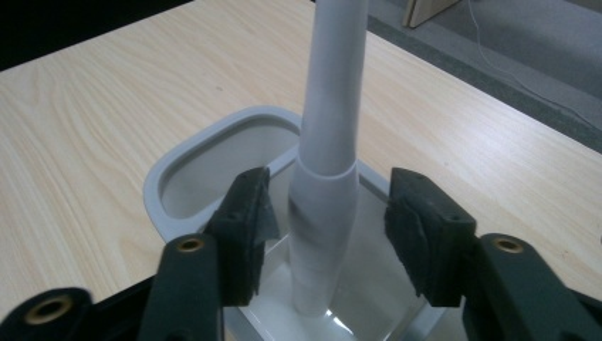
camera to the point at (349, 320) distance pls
about 0.194 m
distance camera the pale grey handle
about 0.070 m
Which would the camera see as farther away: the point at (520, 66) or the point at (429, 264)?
the point at (520, 66)
